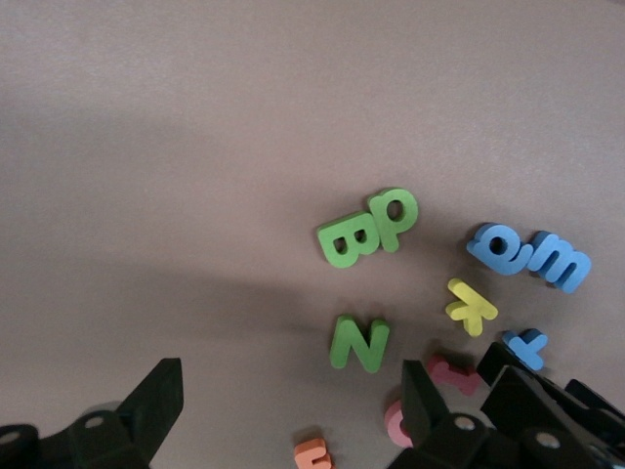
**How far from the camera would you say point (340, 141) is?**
19.8 centimetres

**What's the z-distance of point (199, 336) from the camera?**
21.9 centimetres

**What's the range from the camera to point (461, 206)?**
21.1 centimetres

